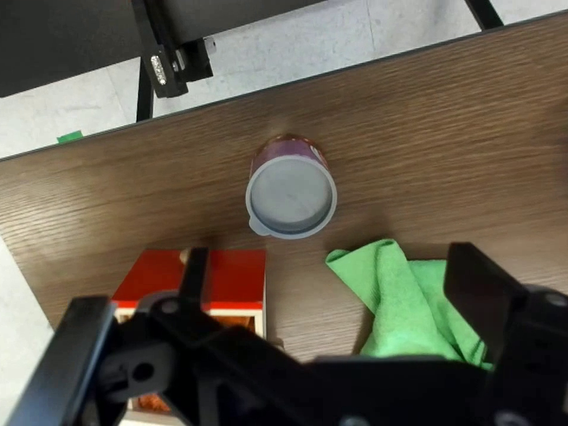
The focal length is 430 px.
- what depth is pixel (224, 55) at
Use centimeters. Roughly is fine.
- ~100cm
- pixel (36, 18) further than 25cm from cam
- yes
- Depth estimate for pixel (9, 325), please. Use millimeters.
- ~1478mm
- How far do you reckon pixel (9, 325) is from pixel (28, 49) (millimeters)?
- ~1463mm
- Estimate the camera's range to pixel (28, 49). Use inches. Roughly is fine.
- ~14in
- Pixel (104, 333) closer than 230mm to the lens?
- yes
